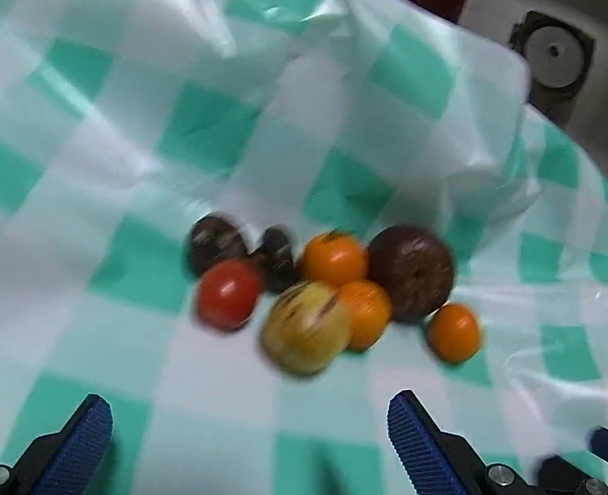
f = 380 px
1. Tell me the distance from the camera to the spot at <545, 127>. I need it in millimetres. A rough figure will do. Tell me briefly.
The scene depth at the spot at <545, 127> is 285 mm.
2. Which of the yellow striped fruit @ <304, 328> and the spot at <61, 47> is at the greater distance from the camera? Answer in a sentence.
Of the two, the yellow striped fruit @ <304, 328> and the spot at <61, 47>, the farther is the spot at <61, 47>.
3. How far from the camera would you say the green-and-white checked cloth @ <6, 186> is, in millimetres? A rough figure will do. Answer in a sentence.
The z-distance from the camera to the green-and-white checked cloth @ <6, 186> is 146 mm.
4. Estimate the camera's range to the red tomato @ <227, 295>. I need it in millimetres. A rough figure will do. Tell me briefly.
The red tomato @ <227, 295> sits 184 mm from the camera.
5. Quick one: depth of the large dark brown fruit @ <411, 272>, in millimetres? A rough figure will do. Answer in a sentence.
The distance between the lens and the large dark brown fruit @ <411, 272> is 234 mm.
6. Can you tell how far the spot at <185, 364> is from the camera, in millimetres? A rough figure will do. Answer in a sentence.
The camera sees the spot at <185, 364> at a depth of 167 mm.
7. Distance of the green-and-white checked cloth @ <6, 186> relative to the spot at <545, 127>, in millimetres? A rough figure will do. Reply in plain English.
Straight-line distance, the spot at <545, 127> to the green-and-white checked cloth @ <6, 186>: 406 mm.
